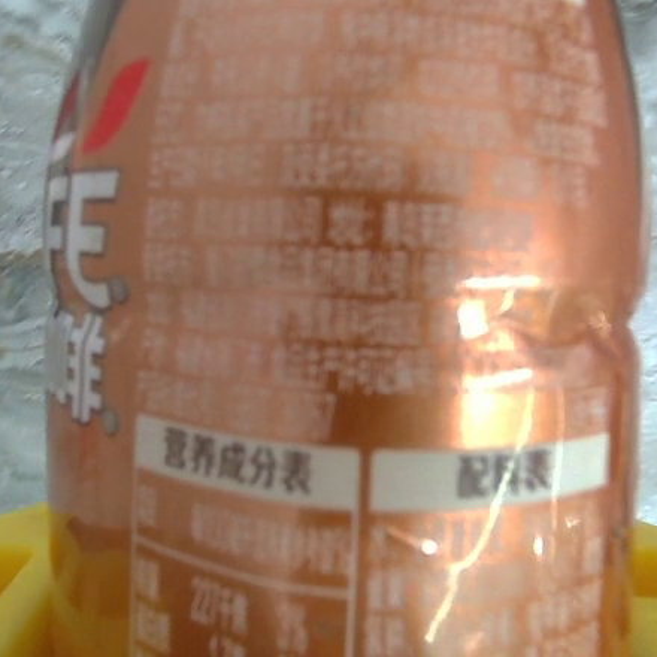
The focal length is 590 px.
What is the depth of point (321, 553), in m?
0.04
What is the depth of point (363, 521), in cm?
4.5
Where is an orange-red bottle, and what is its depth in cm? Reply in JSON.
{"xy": [347, 217], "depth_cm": 4.7}
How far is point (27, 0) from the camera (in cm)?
22.5
